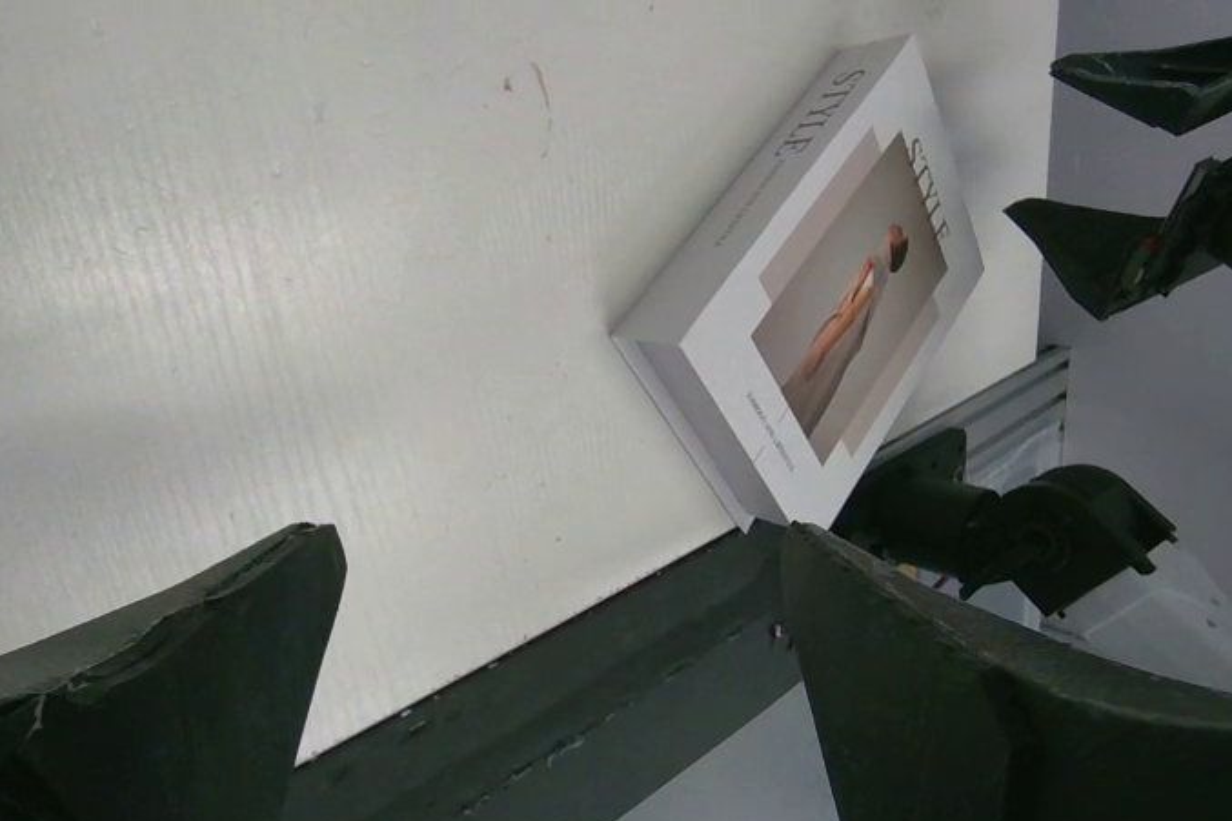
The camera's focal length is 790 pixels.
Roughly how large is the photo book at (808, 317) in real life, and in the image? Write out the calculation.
True size ≈ 22.3 cm
Opposite edges: (695, 460), (947, 144)
Apparent size = sqrt((947 - 695)^2 + (460 - 144)^2) = 404 px
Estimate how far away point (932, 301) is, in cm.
44.7
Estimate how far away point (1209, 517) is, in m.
0.684
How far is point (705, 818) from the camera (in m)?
0.478
